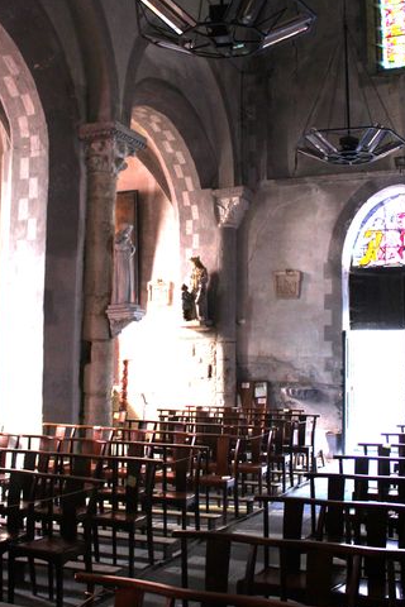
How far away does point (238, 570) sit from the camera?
5990mm

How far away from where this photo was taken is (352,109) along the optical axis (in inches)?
609

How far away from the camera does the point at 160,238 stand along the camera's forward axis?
18486 millimetres

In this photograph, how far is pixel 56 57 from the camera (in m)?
10.8

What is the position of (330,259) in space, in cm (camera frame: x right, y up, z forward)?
(258, 88, 1538)

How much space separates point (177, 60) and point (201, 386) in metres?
6.53

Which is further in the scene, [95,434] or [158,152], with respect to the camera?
[158,152]

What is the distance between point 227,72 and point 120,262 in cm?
632

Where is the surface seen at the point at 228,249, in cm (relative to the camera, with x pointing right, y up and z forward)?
(54, 113, 1601)

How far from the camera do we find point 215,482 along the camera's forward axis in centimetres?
756

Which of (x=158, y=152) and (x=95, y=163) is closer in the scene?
(x=95, y=163)

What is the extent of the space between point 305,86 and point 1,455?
11567mm

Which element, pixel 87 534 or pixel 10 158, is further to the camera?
pixel 10 158

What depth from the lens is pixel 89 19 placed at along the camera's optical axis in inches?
428

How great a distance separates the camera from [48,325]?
10.7 metres

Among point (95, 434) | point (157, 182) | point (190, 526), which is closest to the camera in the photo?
point (190, 526)

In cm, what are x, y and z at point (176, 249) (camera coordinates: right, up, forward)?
(-61, 128, 1815)

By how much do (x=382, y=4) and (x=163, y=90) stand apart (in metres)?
5.04

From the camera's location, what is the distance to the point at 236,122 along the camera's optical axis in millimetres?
15946

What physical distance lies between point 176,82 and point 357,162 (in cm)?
396

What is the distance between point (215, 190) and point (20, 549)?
11749 millimetres

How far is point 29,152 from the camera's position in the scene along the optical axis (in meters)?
10.9

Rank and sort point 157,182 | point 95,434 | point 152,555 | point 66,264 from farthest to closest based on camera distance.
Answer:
point 157,182
point 66,264
point 95,434
point 152,555
